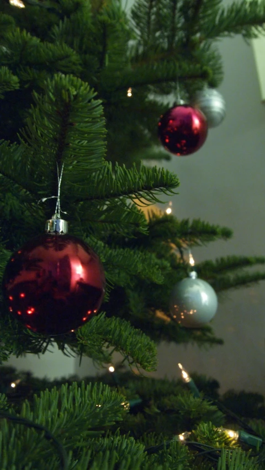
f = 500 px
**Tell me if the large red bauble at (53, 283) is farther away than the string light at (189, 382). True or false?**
false

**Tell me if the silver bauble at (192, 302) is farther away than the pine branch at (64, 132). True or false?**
true

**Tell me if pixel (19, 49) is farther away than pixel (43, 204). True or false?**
true

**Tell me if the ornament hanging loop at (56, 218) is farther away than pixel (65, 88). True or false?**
true

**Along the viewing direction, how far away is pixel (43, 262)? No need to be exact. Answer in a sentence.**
The camera is 13 inches from pixel (43, 262).

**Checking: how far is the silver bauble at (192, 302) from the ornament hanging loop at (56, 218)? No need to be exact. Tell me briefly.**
About 9 inches.

